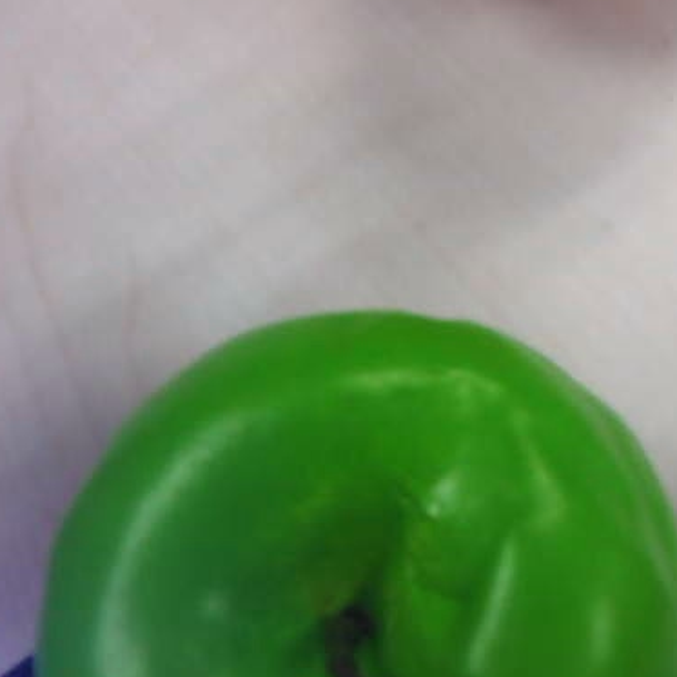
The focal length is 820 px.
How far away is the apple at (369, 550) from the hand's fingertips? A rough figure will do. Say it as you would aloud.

two centimetres

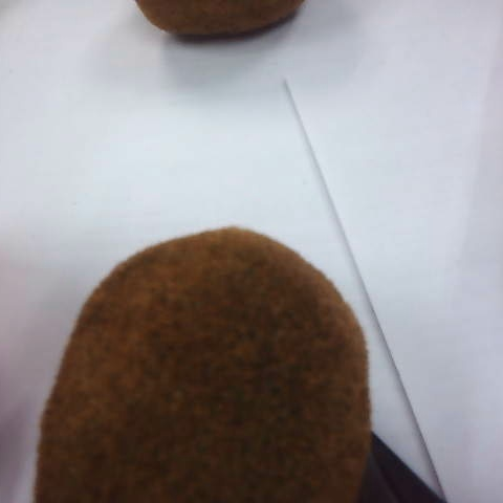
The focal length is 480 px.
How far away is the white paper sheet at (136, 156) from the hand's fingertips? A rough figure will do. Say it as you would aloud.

ten centimetres

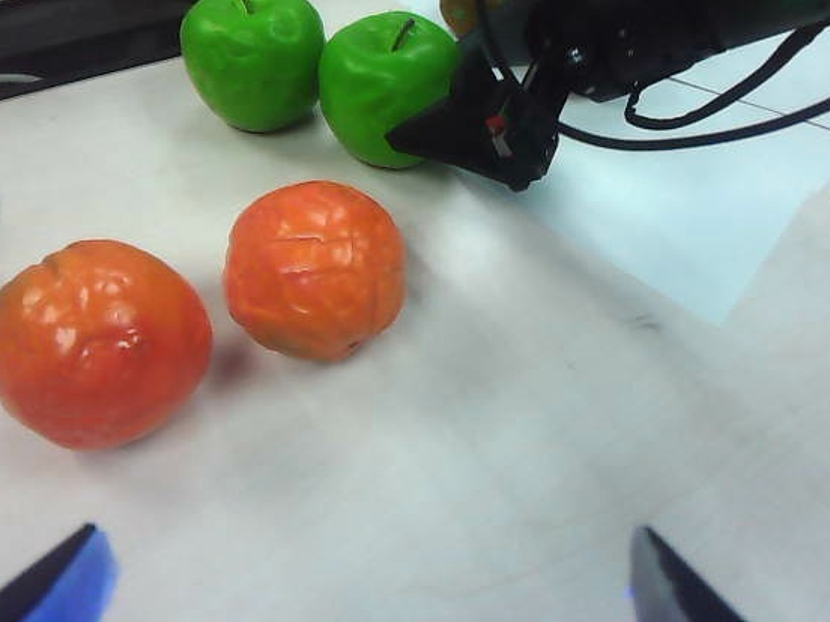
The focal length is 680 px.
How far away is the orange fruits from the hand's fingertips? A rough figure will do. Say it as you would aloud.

seventeen centimetres

